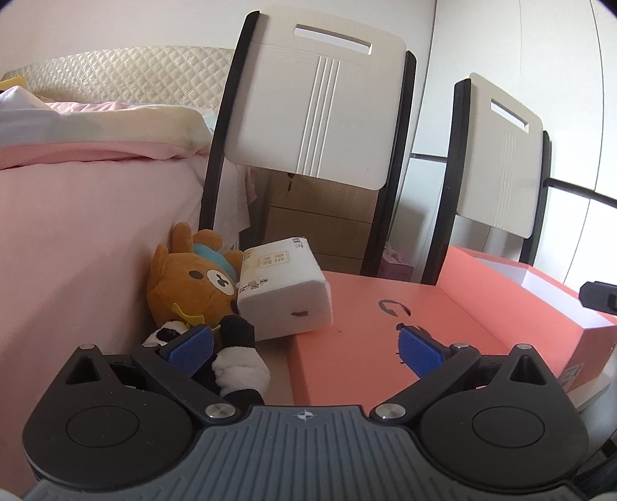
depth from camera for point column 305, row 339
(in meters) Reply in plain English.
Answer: The depth is 0.28 m.
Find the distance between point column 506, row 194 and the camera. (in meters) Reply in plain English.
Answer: It's 0.53 m away.
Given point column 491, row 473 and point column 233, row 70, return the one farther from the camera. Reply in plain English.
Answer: Point column 233, row 70, it's more distant.
